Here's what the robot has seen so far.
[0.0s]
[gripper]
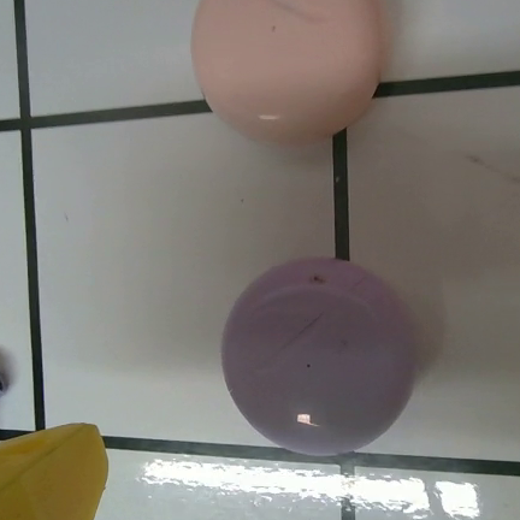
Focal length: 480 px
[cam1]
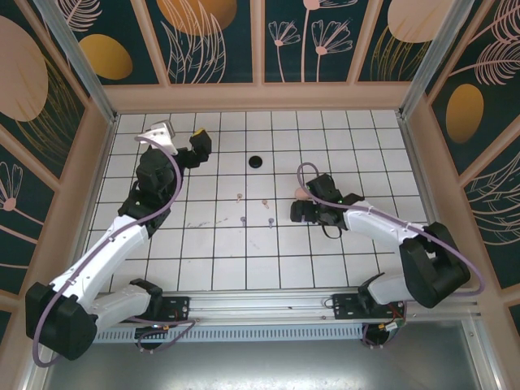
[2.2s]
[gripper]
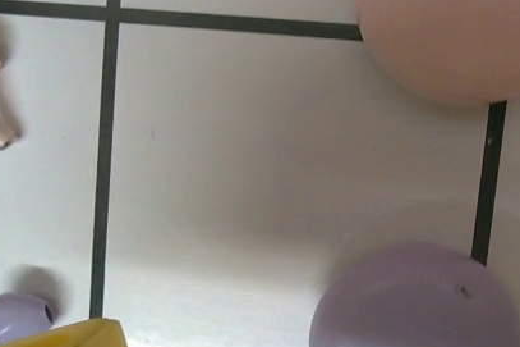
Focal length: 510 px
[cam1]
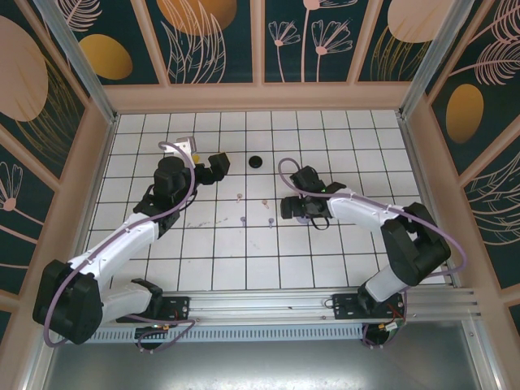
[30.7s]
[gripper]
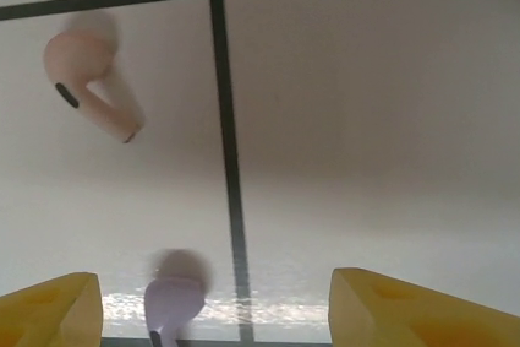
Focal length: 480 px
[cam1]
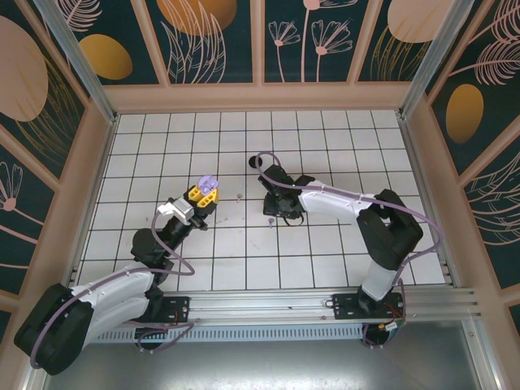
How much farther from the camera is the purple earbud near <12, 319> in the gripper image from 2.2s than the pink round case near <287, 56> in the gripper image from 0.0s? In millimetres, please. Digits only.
21
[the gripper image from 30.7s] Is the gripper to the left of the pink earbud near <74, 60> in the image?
No.
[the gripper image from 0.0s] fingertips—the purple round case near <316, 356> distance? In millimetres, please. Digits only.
25
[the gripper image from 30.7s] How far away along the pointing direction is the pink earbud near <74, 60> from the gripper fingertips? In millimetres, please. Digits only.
49
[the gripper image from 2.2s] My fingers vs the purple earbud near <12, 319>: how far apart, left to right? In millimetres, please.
87 left
